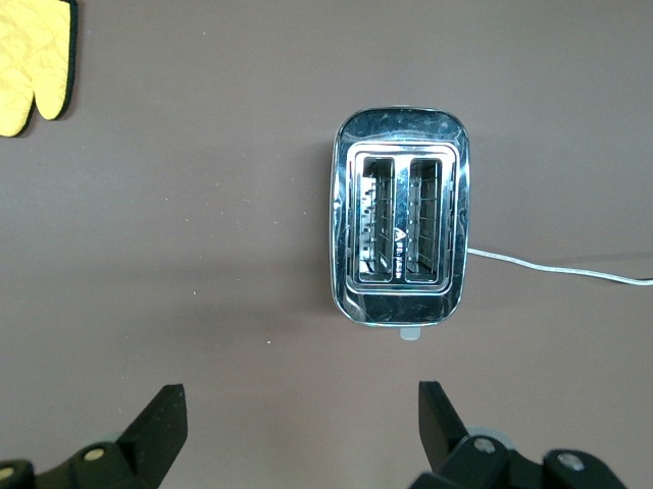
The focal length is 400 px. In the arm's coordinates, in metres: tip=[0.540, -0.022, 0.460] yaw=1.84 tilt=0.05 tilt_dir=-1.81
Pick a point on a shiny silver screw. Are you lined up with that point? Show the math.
Shiny silver screw: at (569, 460)
Where the gripper would land: (331, 256)
Offset right in the image ≈ 0.072 m
Offset up in the image ≈ 0.013 m (as if seen from straight overhead; perspective puts the point's pixel below the landing spot)
Image right, in the arm's axes = (cos(yaw), sin(yaw)) = (cos(1.84), sin(1.84)) = (-0.266, 0.964)
Image up, in the arm's axes = (-sin(yaw), cos(yaw)) = (-0.964, -0.266)
Move = offset right · image right + offset up · image up = 0.072 · (-0.266, 0.964) + 0.013 · (-0.964, -0.266) = (-0.032, 0.066) m
Goal = tip + move = (0.540, -0.022) + (-0.032, 0.066) = (0.508, 0.044) m
Distance to move = √((-0.032)² + 0.066²) = 0.073 m
Lined up (within 0.02 m)? 0.073 ≥ 0.02, so no
